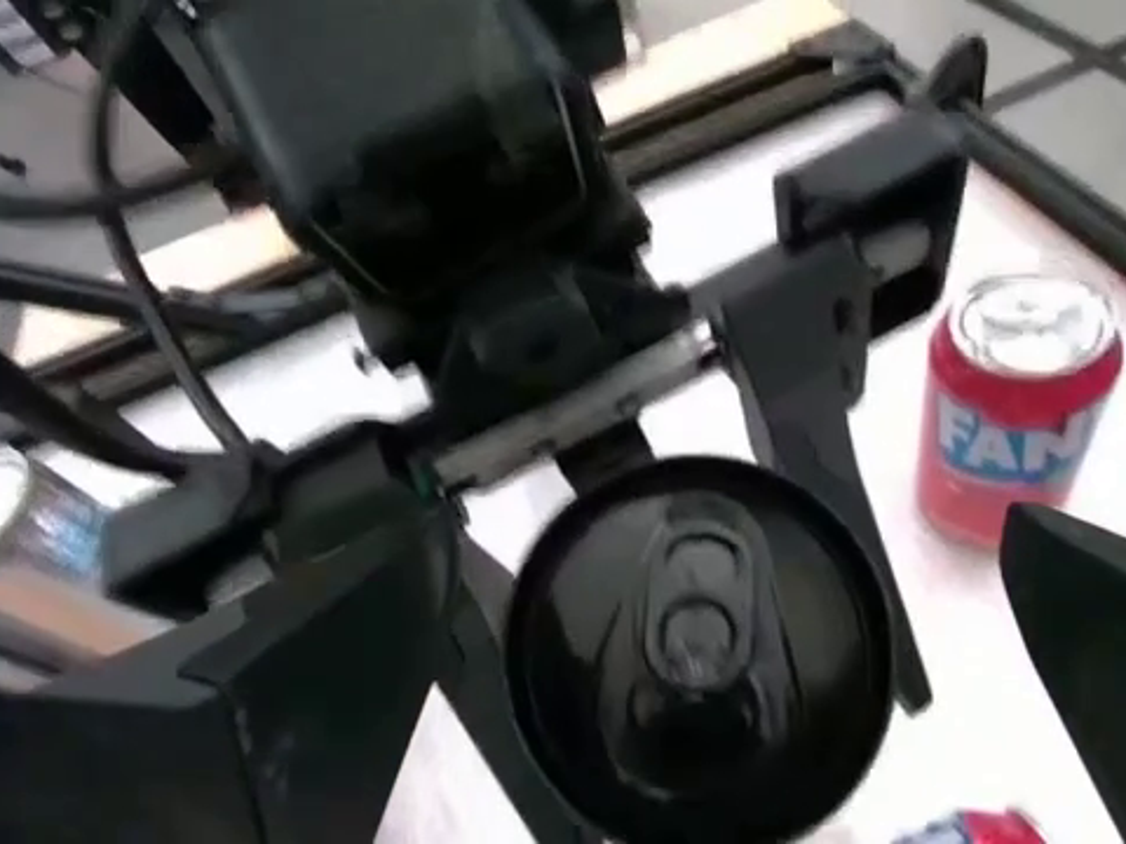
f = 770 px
[INFO] the red can located at (1026, 343) grasp width (m): 0.065
